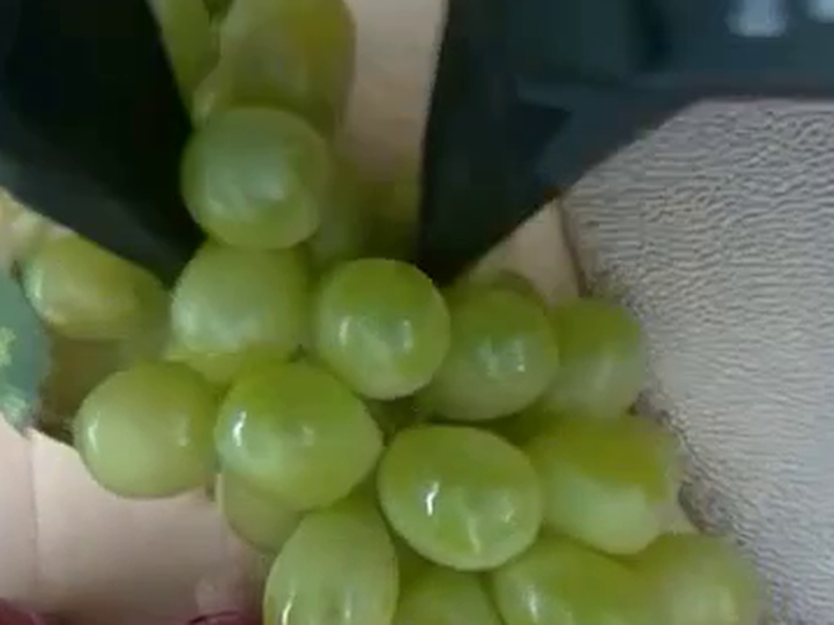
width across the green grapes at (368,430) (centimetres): 1.9
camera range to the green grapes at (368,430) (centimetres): 9.3
